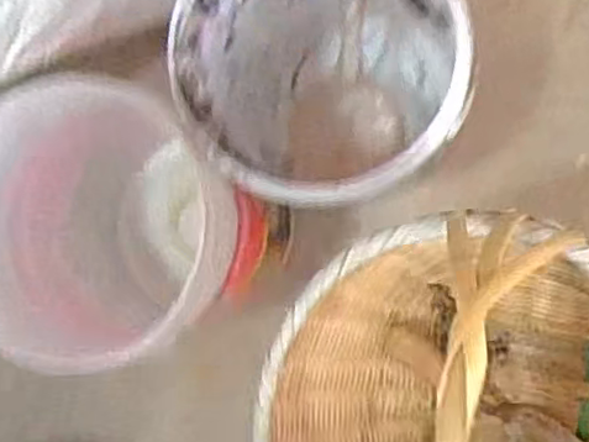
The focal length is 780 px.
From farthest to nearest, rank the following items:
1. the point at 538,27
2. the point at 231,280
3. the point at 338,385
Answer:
the point at 538,27 > the point at 231,280 > the point at 338,385

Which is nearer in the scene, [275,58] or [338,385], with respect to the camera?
[338,385]

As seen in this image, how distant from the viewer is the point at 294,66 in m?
1.08

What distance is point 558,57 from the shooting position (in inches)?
39.76

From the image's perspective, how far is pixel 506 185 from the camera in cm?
103.9

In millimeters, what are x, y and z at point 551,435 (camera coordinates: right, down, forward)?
(249, 207, 729)

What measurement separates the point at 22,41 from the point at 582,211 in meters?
0.72

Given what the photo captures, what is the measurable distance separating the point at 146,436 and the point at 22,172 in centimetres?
41.0

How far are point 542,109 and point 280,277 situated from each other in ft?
1.41

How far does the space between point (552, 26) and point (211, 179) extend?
53.1 centimetres

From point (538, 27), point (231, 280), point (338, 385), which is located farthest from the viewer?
point (538, 27)

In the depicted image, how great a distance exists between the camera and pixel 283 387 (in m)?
0.69

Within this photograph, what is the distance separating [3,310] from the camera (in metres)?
0.92

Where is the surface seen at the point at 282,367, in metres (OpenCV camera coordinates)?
(-0.007, 0.124, 0.678)

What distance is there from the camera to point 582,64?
1004 millimetres

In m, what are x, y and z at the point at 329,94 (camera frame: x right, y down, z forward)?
(0.051, -0.175, 1.071)

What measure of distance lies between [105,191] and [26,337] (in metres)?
0.25

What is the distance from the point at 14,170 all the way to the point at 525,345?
59.8 centimetres

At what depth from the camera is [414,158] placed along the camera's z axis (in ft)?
2.50

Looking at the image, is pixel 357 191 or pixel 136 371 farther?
pixel 136 371

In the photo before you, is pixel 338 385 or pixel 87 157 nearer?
pixel 338 385

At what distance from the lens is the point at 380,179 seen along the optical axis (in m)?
0.77

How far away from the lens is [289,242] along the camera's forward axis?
3.609 ft
